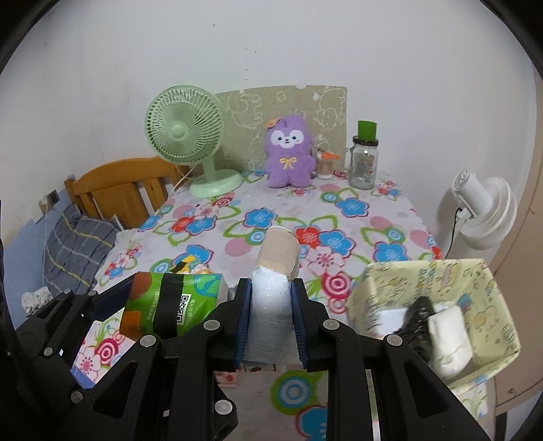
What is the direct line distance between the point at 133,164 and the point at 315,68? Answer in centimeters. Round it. 76
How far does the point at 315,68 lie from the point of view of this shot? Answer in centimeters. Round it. 46
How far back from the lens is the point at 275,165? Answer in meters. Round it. 0.55
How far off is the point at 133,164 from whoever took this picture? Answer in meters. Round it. 0.69
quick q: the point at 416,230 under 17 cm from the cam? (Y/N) N
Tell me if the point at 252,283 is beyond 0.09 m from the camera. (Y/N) Y
